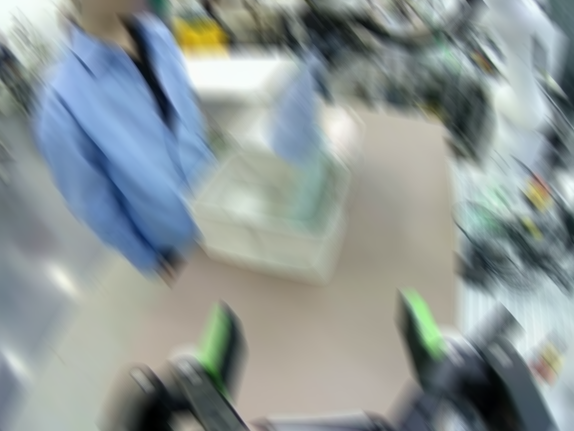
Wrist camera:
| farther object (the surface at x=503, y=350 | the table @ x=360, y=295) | The table @ x=360, y=295. |
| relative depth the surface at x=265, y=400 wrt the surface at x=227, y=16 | -158 inches. |
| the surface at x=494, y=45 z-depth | 80 inches. |
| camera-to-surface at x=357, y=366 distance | 20 inches. |
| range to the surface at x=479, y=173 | 38 inches. |
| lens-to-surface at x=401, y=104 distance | 98 inches. |
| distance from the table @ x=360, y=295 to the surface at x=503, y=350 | 21 inches. |
